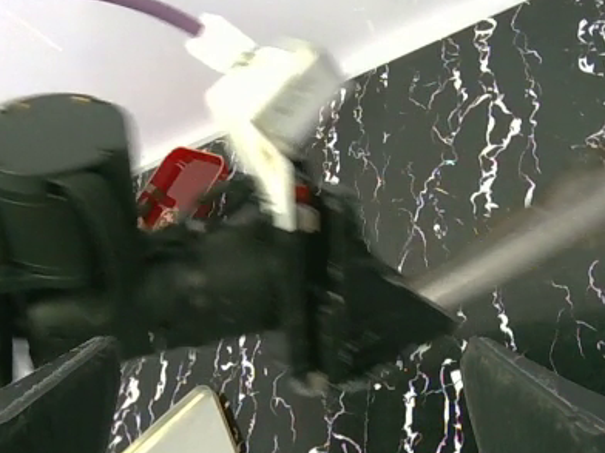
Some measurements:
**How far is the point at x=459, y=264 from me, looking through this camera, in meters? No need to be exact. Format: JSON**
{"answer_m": 0.58}

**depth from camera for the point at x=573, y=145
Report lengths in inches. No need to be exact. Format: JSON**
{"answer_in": 23}

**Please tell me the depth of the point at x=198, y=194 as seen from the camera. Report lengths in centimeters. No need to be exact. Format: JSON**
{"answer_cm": 91}

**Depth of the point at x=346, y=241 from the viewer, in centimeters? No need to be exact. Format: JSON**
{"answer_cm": 27}

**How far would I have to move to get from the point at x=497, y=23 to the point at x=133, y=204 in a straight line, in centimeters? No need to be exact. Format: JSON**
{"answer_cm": 62}

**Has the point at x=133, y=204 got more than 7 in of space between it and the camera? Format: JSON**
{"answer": true}

